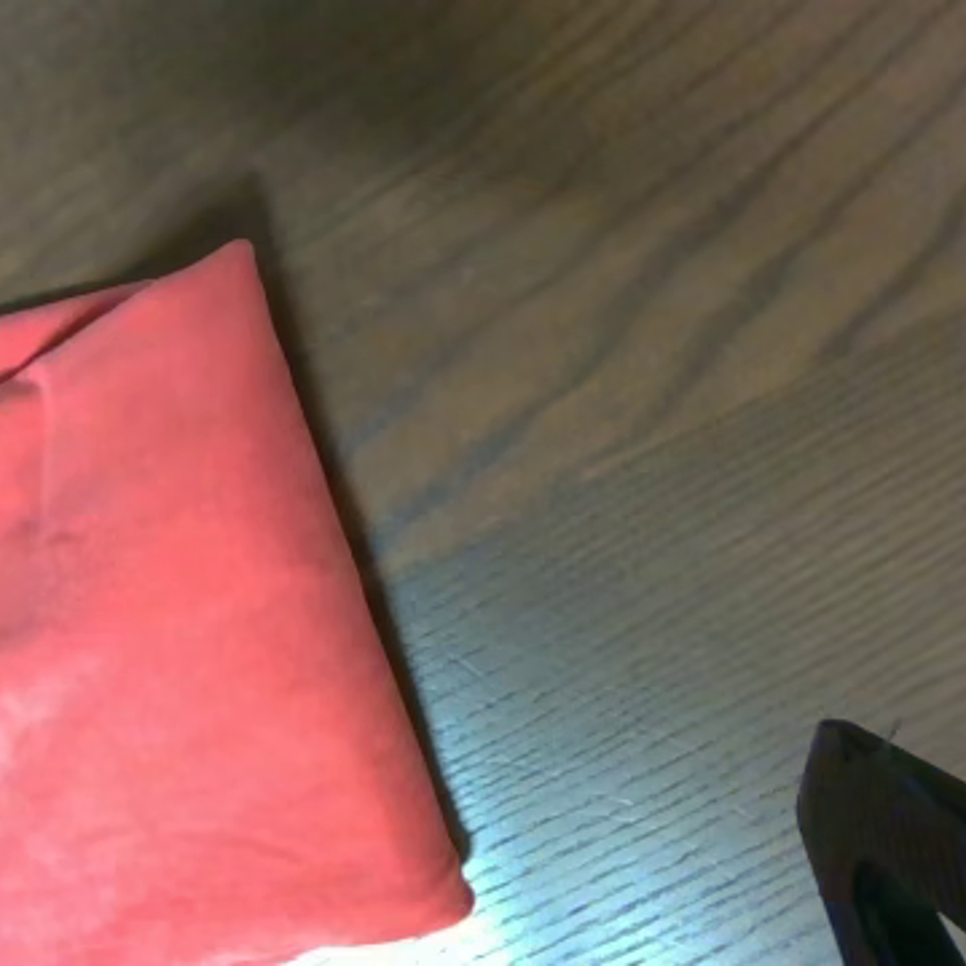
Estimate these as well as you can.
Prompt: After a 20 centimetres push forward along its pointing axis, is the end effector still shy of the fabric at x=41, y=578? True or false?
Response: false

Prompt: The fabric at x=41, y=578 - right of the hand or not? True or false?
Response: false

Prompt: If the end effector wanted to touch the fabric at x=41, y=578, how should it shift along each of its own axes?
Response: left: 7.4 centimetres, down: 3.2 centimetres, forward: 9.9 centimetres

